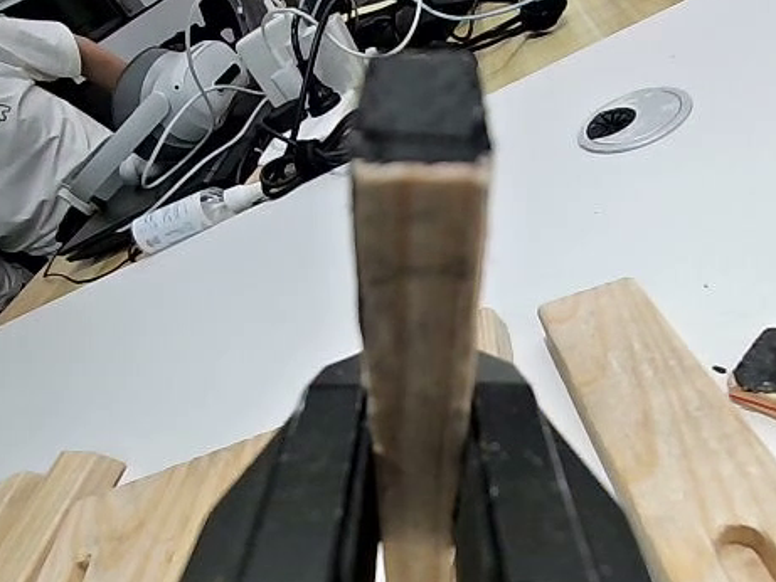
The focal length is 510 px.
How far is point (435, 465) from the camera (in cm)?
6.9
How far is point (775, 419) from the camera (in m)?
0.150
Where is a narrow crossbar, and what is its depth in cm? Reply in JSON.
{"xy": [419, 313], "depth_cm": 5.6}
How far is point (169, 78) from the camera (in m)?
0.587
